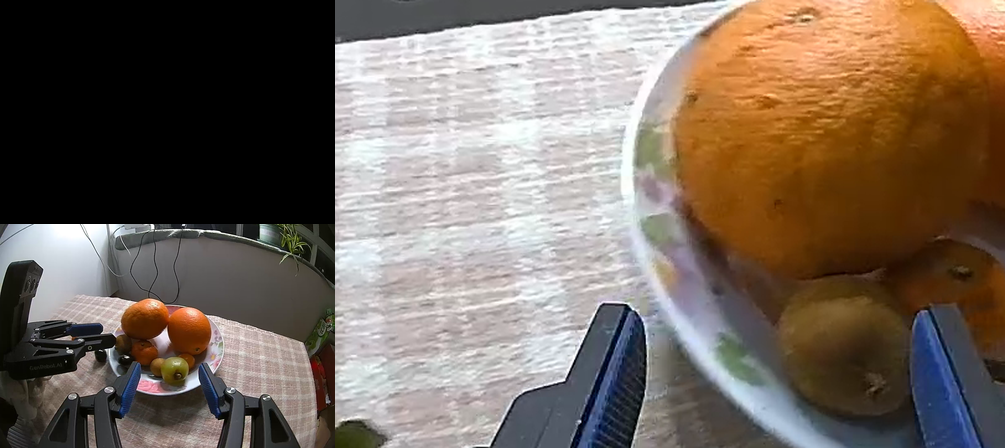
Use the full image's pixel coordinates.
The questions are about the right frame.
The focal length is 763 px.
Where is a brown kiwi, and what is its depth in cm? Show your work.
Pixel: (844, 343)
Edges: (840, 417), (844, 276)
Span in pixels = √((844 − 840)² + (417 − 276)²) = 141 px
True span ≈ 2.8 cm
Depth = focal length × true span / span in pixels = 763 × 2.8 / 141 = 15.2 cm
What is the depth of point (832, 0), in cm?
16.4
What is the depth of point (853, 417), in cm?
14.7
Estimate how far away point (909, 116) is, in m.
0.15
